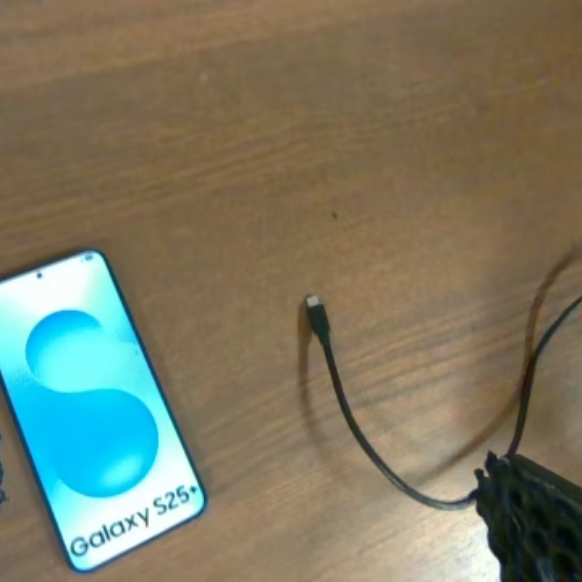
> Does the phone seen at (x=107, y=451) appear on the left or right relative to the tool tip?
Left.
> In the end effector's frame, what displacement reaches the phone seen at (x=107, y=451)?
2.9 inches to the left, 4.9 inches down and 5.5 inches forward.
